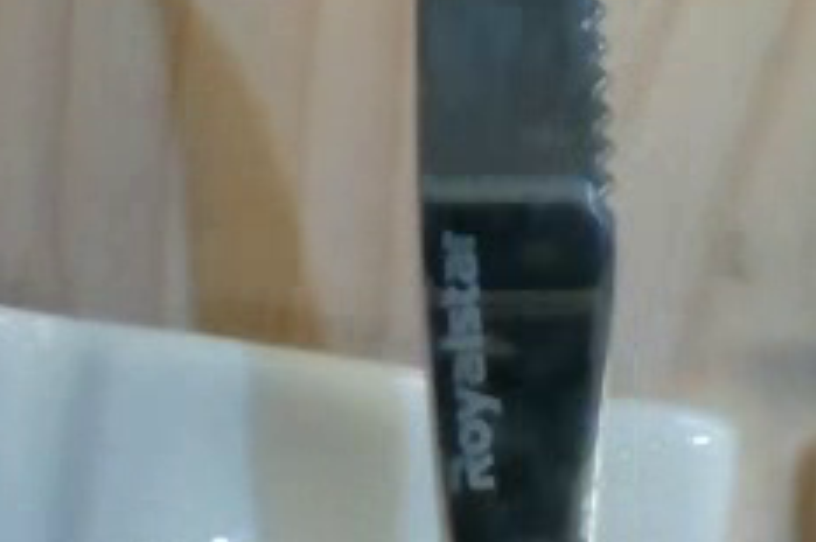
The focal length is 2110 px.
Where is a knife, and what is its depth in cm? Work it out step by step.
Position in the image: (516, 225)
Endpoints: (420, 206), (603, 201)
Size in pixels = √((603 − 420)² + (206 − 201)²) = 183 px
Physical size ≈ 1.3 cm
Distance from the camera = focal length × physical size ÷ size in pixels = 2110 × 1.3 ÷ 183 = 15.0 cm
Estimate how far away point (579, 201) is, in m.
0.159
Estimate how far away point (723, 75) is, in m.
0.286
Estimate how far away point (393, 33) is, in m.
0.289
